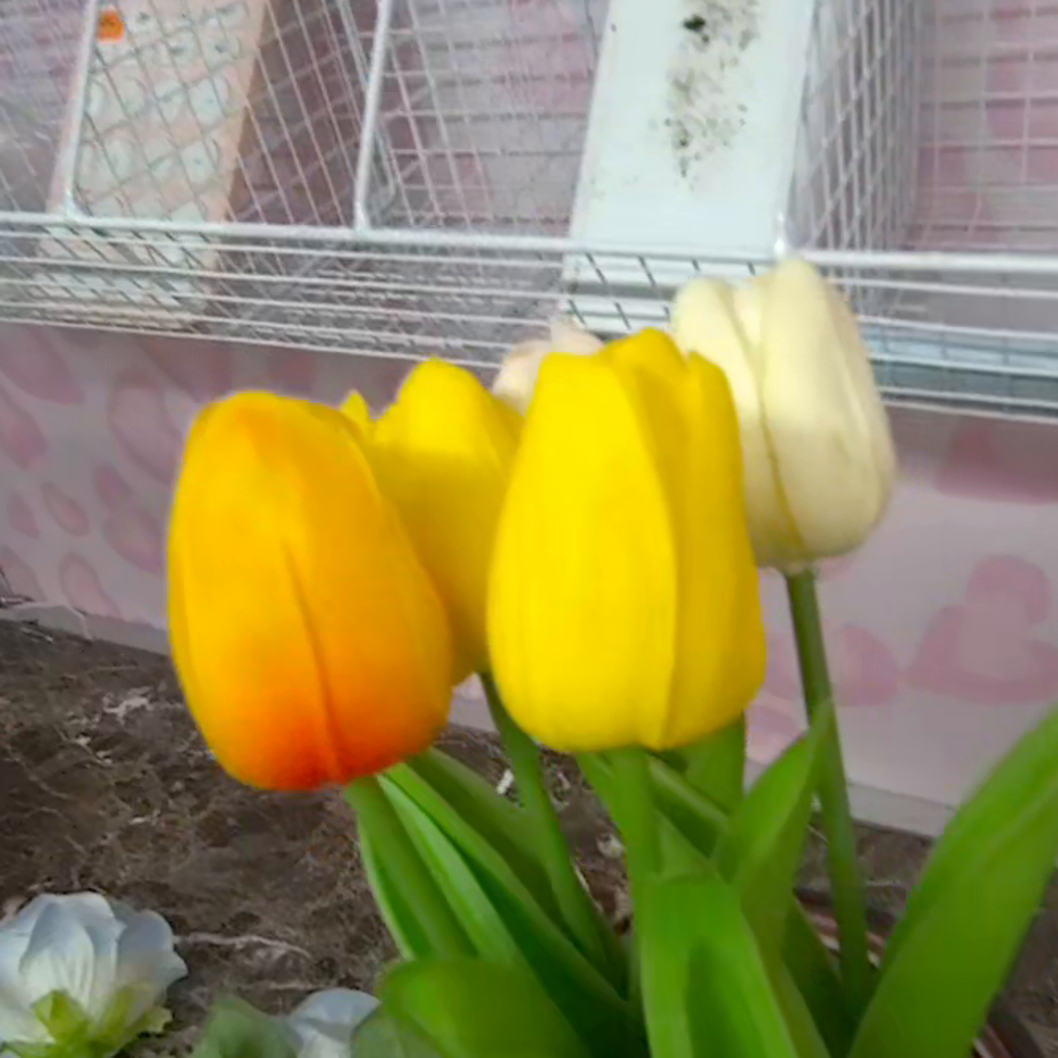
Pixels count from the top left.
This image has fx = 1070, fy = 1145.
### How much is the width of the tulips at (614, 541), in centimeters? Round it.
Approx. 3cm

### distance camera the tulips at (614, 541)
In centimeters, please. Round it.
Approx. 11cm

